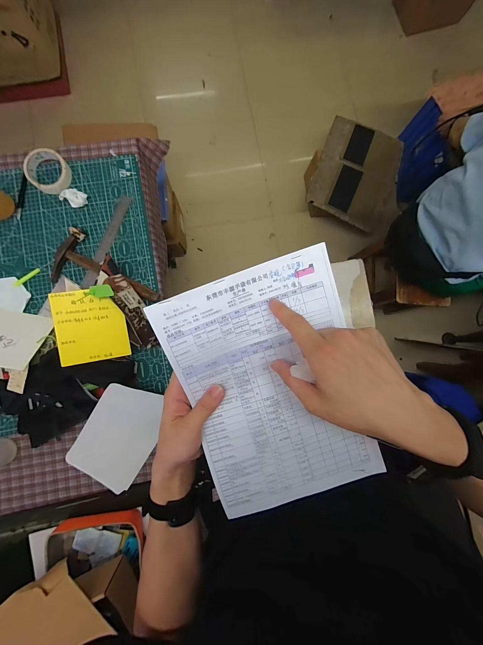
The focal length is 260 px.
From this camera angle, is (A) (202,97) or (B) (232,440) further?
(A) (202,97)

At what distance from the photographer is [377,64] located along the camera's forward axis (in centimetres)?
149.4

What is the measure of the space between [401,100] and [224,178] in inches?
42.75

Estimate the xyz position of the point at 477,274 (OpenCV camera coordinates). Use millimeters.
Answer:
(731, -150, 793)

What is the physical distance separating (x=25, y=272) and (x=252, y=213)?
1.10 metres

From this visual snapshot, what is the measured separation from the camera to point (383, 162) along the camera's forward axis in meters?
1.23

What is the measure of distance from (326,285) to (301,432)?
18.4 cm

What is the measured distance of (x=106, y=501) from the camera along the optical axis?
1.960 feet

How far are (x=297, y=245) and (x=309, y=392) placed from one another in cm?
129.2

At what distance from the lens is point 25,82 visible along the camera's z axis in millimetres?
1314

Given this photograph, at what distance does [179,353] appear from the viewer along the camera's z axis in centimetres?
29.2

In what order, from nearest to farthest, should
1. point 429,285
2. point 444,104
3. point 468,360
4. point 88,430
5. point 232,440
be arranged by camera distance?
point 232,440 → point 88,430 → point 429,285 → point 444,104 → point 468,360

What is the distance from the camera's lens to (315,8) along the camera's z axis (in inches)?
60.88

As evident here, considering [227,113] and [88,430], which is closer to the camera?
[88,430]

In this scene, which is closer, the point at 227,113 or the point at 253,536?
the point at 253,536

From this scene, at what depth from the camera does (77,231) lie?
57.9 cm

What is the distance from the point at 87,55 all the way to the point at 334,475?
7.331 ft

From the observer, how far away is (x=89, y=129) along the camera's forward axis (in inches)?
37.79

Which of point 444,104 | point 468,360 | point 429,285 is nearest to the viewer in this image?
point 429,285

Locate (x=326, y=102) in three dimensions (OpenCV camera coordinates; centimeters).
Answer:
(49.4, -128.0, 149.1)

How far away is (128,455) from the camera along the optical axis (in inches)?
22.38

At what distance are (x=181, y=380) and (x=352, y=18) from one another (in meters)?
2.38

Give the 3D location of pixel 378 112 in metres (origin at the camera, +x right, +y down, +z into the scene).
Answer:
(0.789, -1.207, 1.473)
